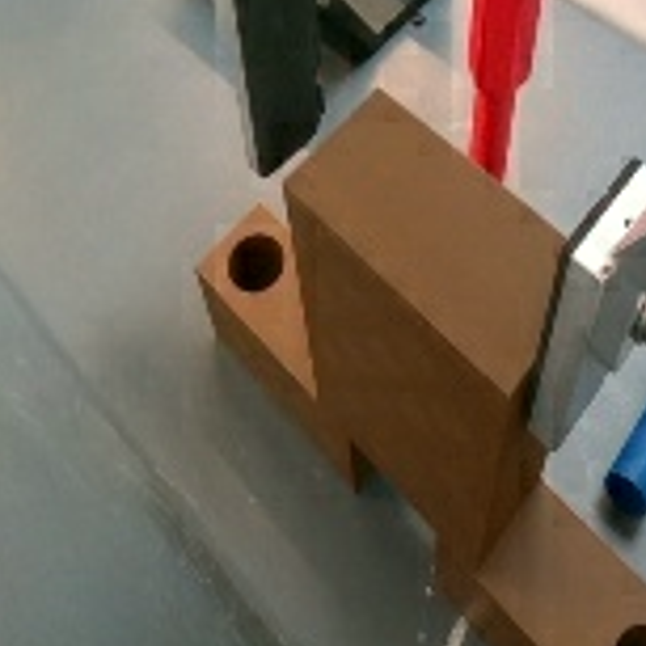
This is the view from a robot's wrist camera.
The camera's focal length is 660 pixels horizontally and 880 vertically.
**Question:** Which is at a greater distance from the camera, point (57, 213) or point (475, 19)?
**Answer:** Point (57, 213)

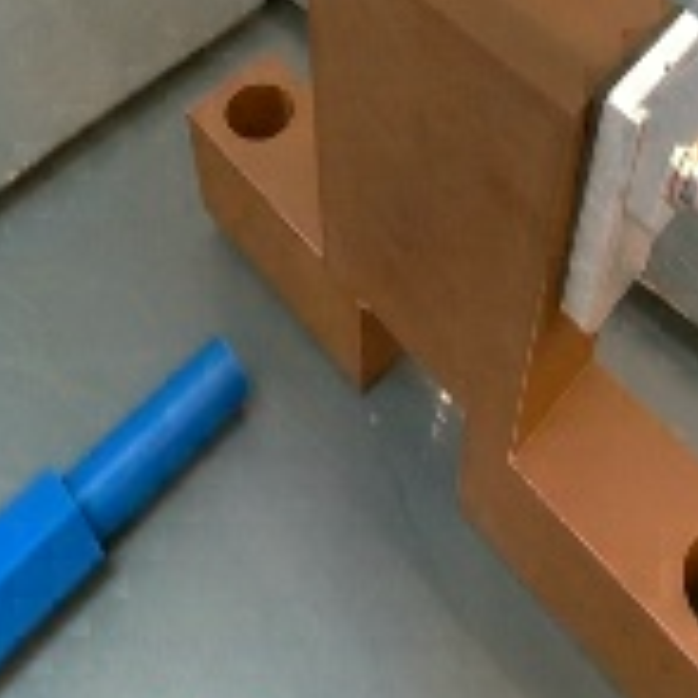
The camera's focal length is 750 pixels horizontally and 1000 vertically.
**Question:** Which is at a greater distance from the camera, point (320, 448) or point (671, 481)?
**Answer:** Point (320, 448)

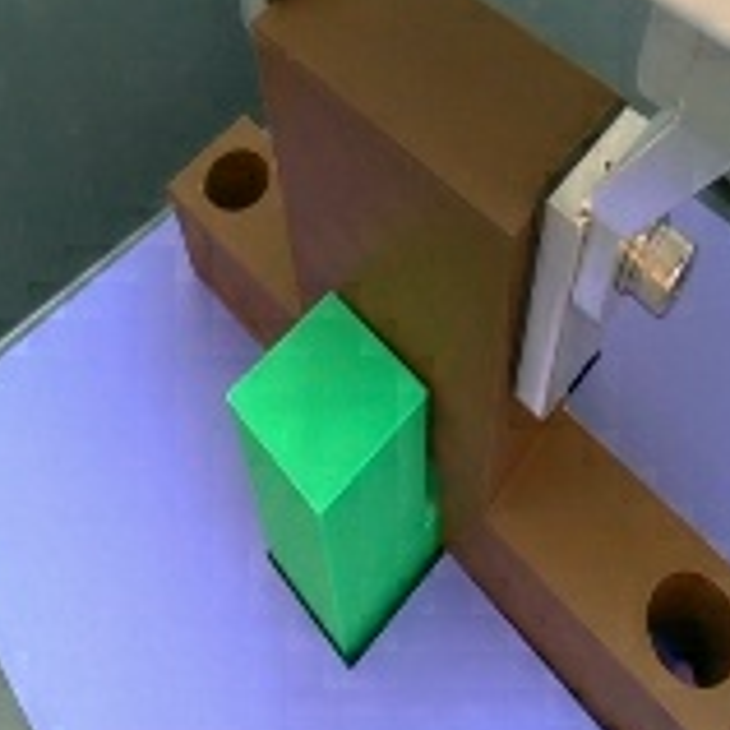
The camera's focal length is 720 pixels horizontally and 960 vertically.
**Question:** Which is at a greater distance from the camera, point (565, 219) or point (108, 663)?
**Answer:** Point (108, 663)

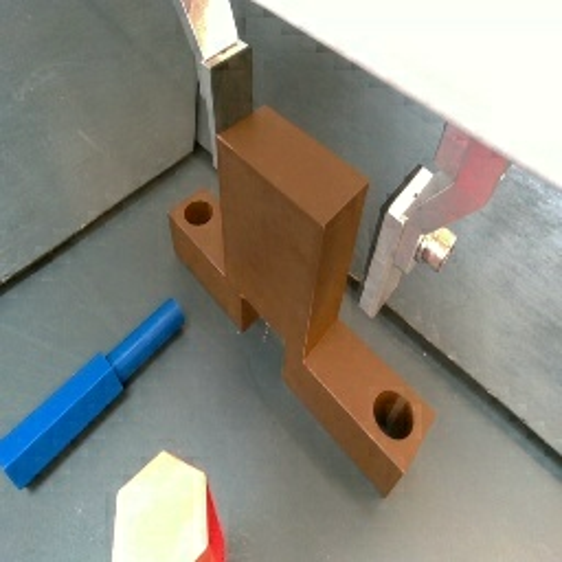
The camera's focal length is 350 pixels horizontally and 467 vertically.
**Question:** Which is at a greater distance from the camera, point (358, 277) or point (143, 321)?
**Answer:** Point (358, 277)

